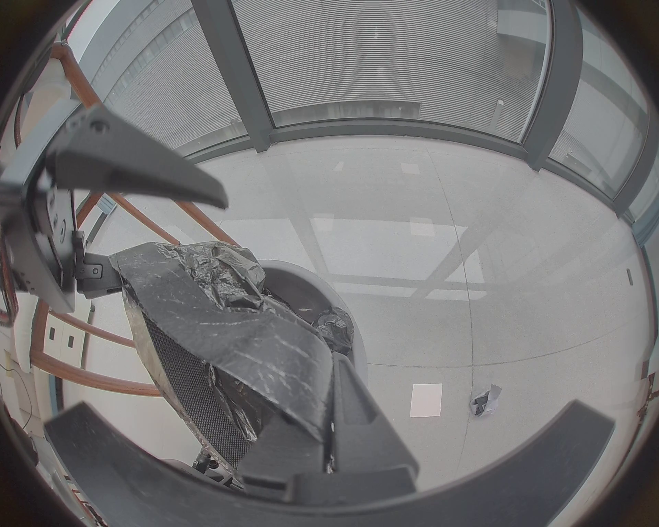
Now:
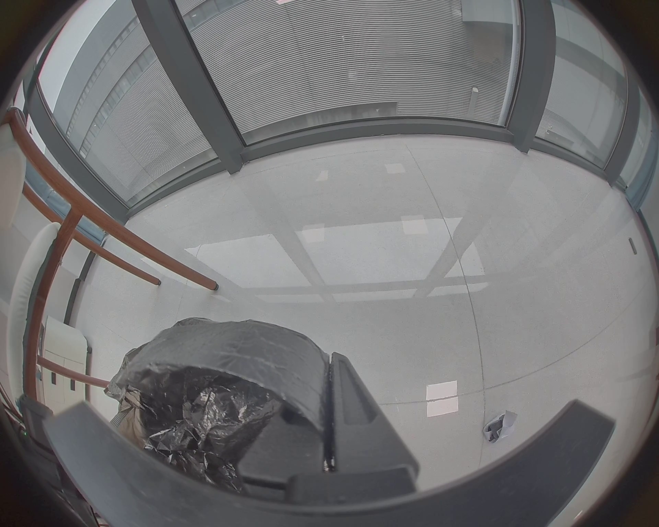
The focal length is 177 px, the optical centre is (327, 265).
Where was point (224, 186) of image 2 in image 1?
[250, 164]
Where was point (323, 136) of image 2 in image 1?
[351, 129]
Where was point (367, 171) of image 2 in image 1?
[389, 167]
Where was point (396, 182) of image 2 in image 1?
[414, 180]
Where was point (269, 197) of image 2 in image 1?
[297, 178]
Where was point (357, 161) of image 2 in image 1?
[381, 156]
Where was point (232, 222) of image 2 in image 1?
[260, 196]
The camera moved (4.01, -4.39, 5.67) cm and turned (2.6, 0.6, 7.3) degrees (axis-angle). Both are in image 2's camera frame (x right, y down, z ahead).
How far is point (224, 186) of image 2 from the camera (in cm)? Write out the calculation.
Same point in image 1: (250, 164)
Lens distortion: too large to triangulate
Estimated depth ≈ 65.7 cm
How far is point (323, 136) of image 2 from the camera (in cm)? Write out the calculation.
Same point in image 1: (351, 129)
Lens distortion: too large to triangulate
Estimated depth ≈ 61.8 cm
